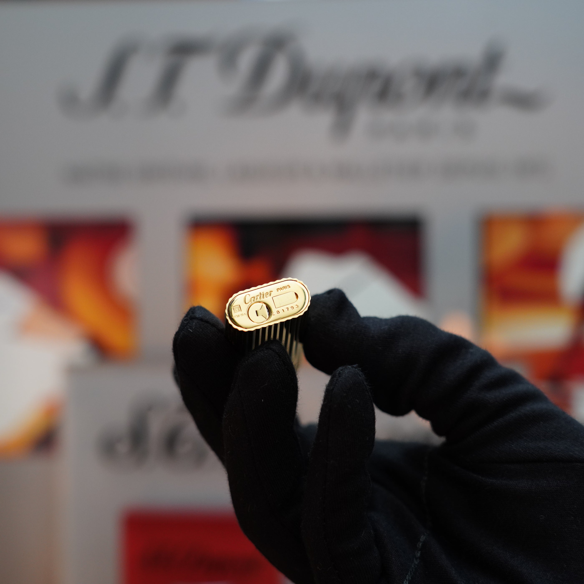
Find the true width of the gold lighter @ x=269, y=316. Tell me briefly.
Around 2.5 cm, I'd say.
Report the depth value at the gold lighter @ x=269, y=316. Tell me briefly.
19.5 cm from the camera.
